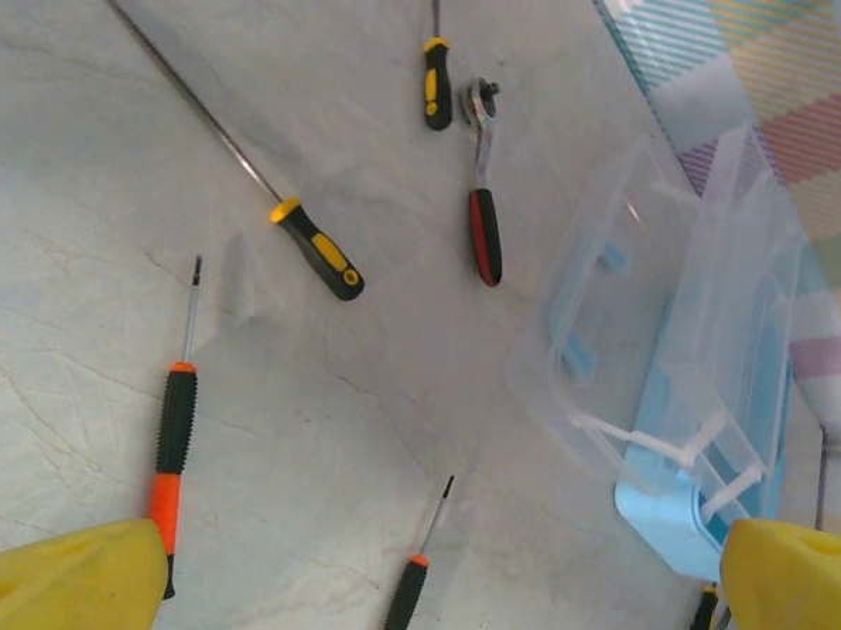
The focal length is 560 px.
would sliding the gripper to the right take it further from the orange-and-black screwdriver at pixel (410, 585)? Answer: Yes.
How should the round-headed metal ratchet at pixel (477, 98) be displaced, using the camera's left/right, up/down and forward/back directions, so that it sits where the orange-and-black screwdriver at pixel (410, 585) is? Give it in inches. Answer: Left by 1.6 inches; down by 11.8 inches; back by 3.1 inches.
